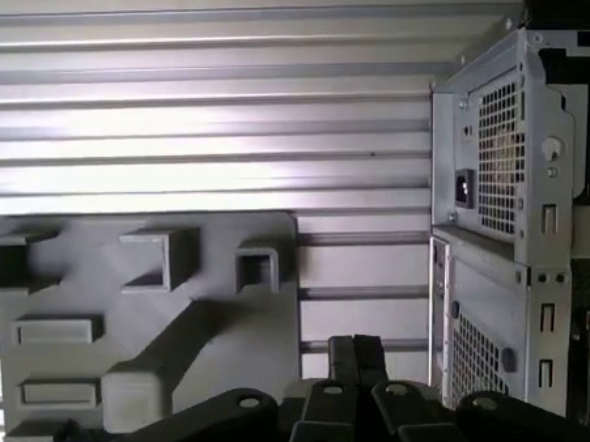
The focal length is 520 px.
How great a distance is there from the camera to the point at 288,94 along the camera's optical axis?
35.8 centimetres

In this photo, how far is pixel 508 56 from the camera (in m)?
0.218

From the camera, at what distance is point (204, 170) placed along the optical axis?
1.203 feet

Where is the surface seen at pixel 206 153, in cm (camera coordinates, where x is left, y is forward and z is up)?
(6.2, 36.5, 4.7)

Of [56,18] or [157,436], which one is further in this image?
[56,18]

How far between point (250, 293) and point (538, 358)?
0.212 m

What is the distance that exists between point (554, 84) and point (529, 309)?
8.6 cm

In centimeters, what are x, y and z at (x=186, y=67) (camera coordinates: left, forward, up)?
(7.5, 36.1, 10.7)

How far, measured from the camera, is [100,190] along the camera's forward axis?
0.373m

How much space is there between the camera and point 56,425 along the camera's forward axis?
376 mm

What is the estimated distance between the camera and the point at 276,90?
0.358 m

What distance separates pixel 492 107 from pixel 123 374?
22.3cm

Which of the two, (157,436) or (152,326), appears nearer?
(157,436)

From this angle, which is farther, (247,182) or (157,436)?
(247,182)

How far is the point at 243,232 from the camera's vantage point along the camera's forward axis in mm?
364

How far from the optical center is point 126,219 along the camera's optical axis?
36.9 cm

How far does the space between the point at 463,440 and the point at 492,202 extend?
19.7 centimetres

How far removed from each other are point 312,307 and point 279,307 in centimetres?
2.4

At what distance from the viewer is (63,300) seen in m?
0.373

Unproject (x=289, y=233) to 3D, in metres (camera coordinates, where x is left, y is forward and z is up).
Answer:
(0.003, 0.364, -0.009)

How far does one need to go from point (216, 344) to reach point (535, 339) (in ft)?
0.767
